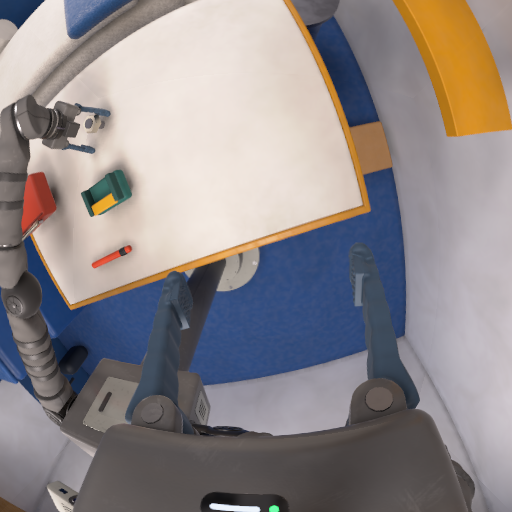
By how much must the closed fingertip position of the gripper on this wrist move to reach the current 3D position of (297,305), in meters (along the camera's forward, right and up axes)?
(1.479, 0.294, -0.346)

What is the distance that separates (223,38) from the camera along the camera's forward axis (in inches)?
14.62

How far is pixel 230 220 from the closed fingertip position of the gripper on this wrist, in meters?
0.40

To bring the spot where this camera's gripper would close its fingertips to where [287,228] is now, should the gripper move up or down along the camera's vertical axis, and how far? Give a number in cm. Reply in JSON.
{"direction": "up", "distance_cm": 8.1}

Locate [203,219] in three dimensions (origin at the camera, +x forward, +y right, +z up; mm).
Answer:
(554, -128, 89)

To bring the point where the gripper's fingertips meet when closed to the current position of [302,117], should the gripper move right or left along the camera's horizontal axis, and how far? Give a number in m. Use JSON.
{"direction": "right", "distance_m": 0.095}

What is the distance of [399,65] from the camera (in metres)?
0.67

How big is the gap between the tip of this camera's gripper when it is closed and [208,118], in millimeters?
445

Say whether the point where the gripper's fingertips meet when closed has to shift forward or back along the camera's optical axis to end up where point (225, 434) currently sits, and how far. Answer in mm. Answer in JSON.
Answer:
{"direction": "forward", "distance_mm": 183}

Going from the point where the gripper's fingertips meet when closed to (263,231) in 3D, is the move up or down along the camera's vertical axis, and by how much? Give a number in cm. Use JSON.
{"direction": "up", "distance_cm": 7.4}

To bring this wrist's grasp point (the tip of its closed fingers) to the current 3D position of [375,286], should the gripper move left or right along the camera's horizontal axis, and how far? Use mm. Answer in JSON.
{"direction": "right", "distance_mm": 57}

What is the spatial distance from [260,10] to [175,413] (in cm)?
69.4

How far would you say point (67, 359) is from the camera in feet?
5.79

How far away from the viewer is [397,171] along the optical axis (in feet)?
3.88

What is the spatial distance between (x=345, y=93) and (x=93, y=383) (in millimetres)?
1724

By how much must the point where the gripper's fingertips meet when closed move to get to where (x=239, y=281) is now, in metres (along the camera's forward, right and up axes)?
(1.366, -0.118, -0.155)

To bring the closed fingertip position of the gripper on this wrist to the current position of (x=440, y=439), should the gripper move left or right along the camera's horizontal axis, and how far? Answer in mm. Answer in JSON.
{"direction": "right", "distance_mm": 36}

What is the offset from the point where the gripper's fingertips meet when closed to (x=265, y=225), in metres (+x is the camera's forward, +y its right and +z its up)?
(0.378, 0.014, 0.088)

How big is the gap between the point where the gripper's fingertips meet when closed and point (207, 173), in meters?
0.41

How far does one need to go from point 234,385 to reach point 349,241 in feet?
5.51
